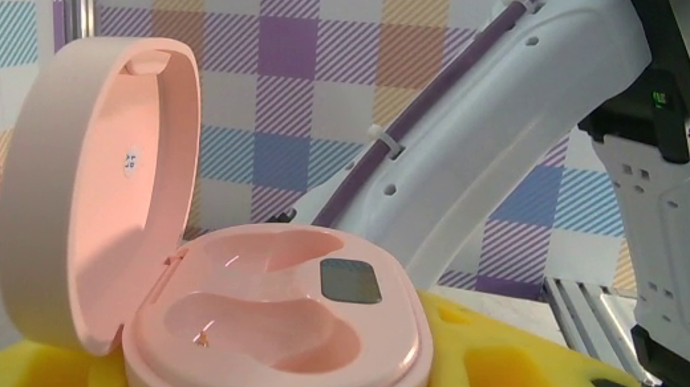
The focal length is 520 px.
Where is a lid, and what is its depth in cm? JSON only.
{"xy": [102, 155], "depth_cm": 8.2}
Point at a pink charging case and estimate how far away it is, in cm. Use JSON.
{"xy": [276, 334], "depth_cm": 7.1}
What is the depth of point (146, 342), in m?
0.064
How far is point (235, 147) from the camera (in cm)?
82.6
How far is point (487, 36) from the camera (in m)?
0.245
